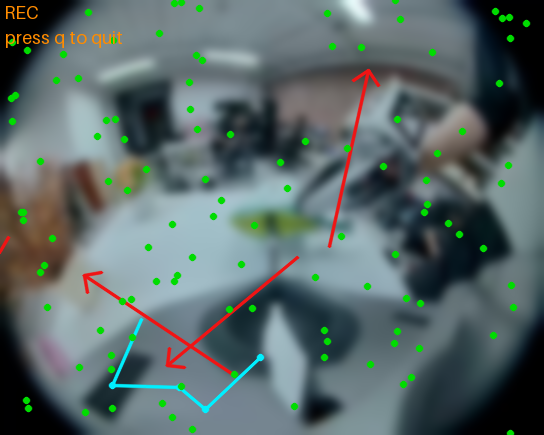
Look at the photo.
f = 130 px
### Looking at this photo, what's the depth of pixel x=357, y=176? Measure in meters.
0.101 m

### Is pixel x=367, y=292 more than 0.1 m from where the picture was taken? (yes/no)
yes

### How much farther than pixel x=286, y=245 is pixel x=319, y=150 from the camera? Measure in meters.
2.289 m

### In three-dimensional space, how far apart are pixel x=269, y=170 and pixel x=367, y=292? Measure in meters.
2.673 m

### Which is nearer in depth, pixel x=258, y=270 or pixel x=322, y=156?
pixel x=258, y=270

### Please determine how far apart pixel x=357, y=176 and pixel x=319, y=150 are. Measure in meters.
2.947 m

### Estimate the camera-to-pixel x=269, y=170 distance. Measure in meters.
2.590 m

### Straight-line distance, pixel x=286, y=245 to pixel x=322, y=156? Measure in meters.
2.063 m

